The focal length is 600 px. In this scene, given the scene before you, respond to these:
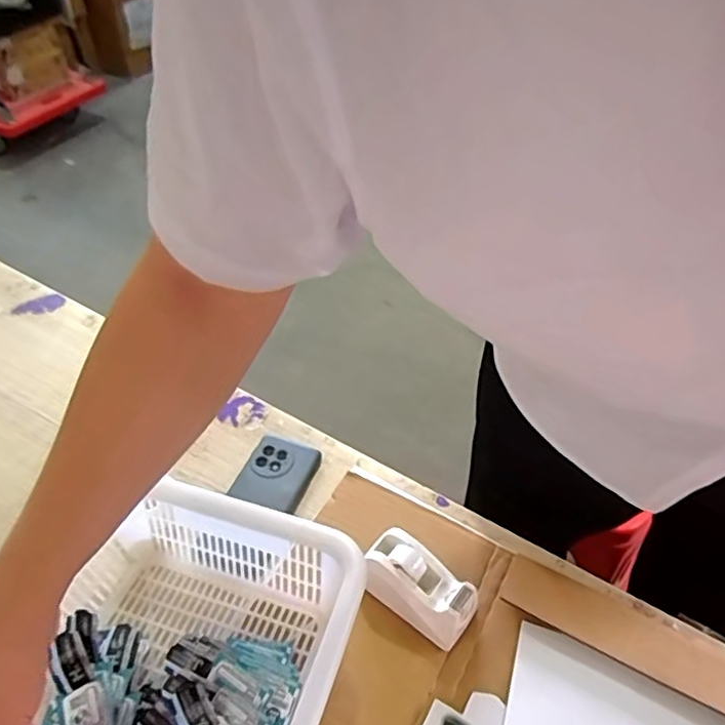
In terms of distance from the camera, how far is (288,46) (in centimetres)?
22.9

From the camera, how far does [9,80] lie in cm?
243.2

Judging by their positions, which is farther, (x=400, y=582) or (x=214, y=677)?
(x=400, y=582)

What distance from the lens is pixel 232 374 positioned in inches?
16.81

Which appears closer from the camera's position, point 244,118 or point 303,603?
point 244,118

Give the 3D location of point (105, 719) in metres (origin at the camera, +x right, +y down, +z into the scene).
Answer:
(-0.208, 0.291, 0.486)

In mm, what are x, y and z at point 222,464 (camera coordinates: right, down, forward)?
(-162, 119, 700)

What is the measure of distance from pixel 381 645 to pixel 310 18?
0.505 meters

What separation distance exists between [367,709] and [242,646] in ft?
0.406

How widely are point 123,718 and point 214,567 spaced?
14.4 centimetres

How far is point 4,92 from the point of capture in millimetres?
2432

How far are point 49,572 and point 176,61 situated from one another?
322 millimetres

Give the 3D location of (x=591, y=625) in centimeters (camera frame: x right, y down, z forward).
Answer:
(22.6, 26.0, 57.4)

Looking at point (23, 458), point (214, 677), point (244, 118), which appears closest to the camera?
point (244, 118)

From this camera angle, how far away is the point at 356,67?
226 mm

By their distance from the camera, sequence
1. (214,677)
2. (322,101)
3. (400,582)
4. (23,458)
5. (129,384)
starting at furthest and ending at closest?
(23,458)
(400,582)
(214,677)
(129,384)
(322,101)

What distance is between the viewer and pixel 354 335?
162.1 cm

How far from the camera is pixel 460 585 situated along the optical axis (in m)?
0.548

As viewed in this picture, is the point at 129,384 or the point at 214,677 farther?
the point at 214,677

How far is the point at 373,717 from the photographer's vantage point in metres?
0.509

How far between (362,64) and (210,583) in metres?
0.514

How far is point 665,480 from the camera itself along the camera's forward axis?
553 mm

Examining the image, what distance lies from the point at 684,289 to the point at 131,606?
21.53 inches
